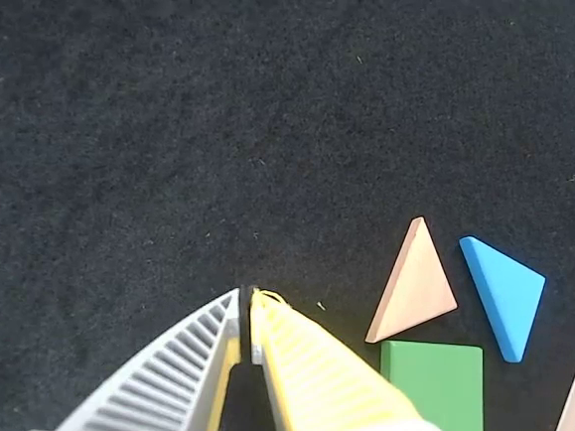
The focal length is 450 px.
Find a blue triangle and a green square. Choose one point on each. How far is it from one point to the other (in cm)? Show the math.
Blue triangle: at (504, 292), depth ≈ 16.4 cm
Green square: at (434, 386), depth ≈ 15.1 cm
Gap across the image ≈ 4.2 cm
Depth gap = 16.4 - 15.1 = 1.3 cm
Straight-line distance = √(gap across the image² + depth gap²) = √(4.2² + 1.3²) = 4.4 cm
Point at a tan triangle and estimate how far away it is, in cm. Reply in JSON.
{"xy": [414, 282], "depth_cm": 15.7}
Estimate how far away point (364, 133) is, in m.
0.172
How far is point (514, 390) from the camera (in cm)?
16.6
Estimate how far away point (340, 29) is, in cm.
17.8
